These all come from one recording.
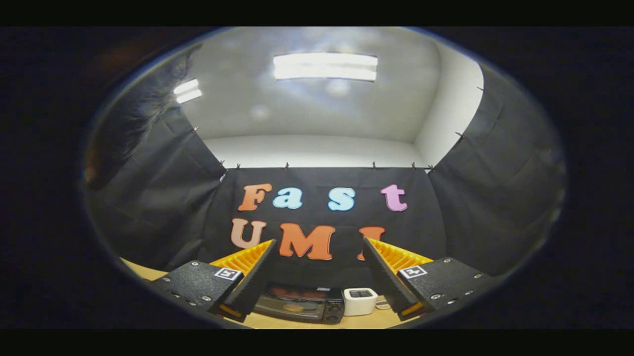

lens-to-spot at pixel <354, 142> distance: 186.1 centimeters
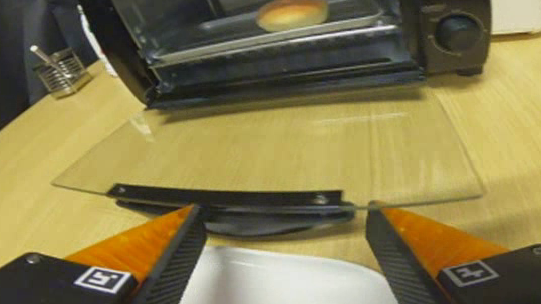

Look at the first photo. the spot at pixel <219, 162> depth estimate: 73.9 centimeters
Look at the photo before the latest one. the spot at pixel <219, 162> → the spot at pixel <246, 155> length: 82.1 centimeters
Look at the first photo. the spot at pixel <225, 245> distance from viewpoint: 65.5 centimeters
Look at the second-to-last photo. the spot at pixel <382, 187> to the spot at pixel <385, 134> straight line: 151.5 centimeters
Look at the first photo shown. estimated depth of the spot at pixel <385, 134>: 174.5 centimeters
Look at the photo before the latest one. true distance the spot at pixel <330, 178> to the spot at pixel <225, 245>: 132.6 centimeters
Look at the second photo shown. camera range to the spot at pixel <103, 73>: 48.9 centimeters
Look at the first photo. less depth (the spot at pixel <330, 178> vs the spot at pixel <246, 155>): the spot at pixel <330, 178>
